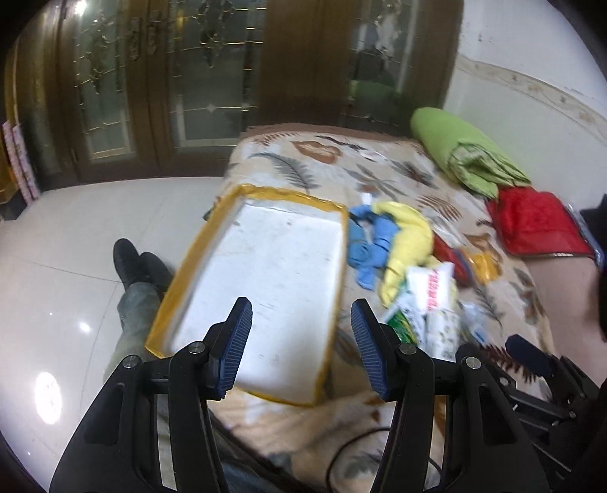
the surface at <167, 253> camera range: 33.6 inches
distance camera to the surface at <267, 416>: 7.6 inches
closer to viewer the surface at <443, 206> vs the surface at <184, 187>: the surface at <443, 206>
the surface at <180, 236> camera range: 36.2 inches
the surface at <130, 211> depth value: 40.3 inches
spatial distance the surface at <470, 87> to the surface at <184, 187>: 64.6 inches
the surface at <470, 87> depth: 28.8 inches
